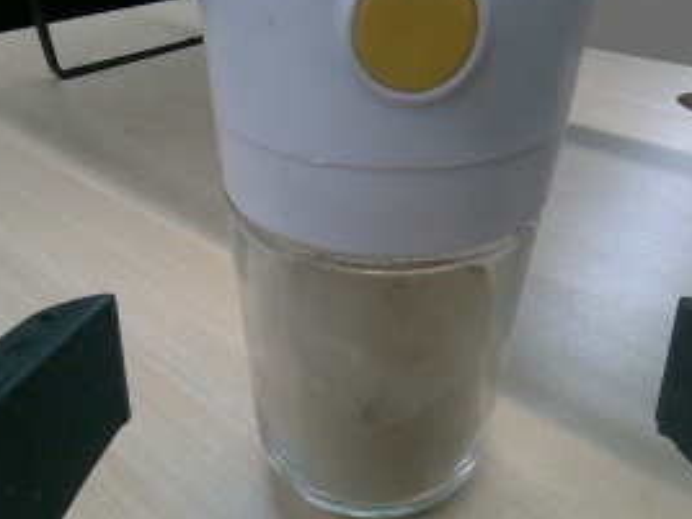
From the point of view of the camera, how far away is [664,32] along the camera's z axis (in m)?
1.383

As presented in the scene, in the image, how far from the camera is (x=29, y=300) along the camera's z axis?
293 millimetres

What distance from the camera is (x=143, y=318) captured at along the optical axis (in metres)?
0.280

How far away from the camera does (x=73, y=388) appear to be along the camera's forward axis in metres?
0.078

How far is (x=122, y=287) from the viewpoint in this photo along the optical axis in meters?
0.301

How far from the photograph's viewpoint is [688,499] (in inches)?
7.81

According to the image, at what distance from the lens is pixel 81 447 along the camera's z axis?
81 millimetres

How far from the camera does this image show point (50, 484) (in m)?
0.073
